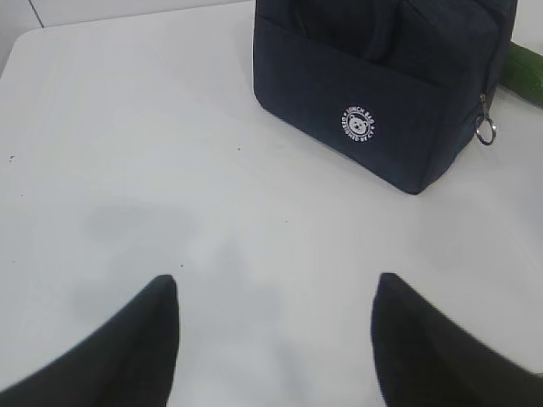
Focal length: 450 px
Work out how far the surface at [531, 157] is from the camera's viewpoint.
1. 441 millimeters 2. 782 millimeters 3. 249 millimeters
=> 1
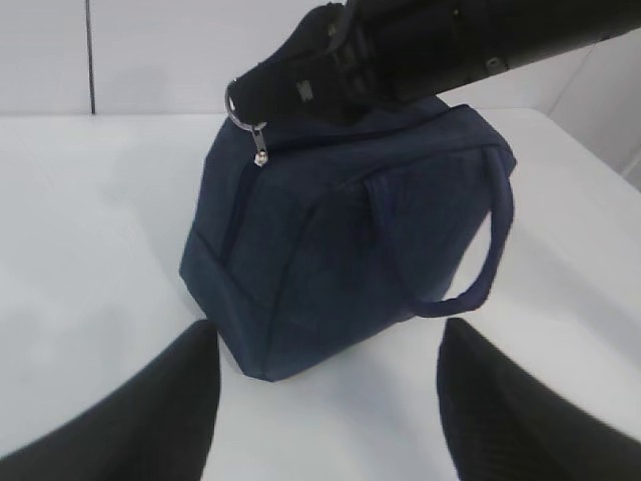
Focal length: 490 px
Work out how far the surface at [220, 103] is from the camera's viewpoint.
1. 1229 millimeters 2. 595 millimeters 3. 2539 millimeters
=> 2
